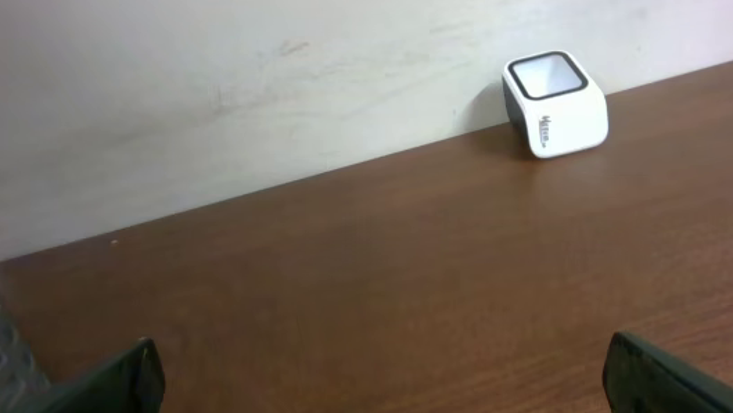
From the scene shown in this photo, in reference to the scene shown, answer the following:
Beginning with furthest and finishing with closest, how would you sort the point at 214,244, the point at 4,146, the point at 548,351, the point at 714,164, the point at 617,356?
the point at 4,146, the point at 214,244, the point at 714,164, the point at 548,351, the point at 617,356

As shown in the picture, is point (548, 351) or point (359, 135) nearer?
point (548, 351)

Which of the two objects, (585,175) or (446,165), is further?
(446,165)

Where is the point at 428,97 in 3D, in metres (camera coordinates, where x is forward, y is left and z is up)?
(0.611, -0.086, 0.149)

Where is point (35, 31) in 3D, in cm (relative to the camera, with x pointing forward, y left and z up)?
(54.5, 39.4, 20.9)

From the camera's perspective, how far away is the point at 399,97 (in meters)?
0.608

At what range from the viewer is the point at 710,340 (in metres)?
0.268

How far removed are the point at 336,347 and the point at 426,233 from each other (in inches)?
6.03

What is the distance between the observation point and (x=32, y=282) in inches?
23.13

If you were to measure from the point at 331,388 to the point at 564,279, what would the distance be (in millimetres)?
195

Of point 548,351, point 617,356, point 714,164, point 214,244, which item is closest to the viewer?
point 617,356

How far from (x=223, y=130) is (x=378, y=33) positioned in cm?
24.4

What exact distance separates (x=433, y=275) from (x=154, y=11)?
0.453 m

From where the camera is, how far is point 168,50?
0.563 meters

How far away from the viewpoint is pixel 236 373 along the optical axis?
35.5 centimetres

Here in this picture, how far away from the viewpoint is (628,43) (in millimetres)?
592

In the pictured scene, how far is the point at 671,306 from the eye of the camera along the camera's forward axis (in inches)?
11.65

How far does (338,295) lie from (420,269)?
77 mm

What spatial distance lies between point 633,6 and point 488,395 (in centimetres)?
55.3

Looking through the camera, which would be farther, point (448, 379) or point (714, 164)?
point (714, 164)

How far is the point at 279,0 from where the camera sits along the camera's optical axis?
21.40 inches

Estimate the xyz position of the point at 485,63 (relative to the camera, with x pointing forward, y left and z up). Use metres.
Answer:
(0.593, -0.160, 0.192)

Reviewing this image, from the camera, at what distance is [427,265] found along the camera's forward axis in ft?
1.336
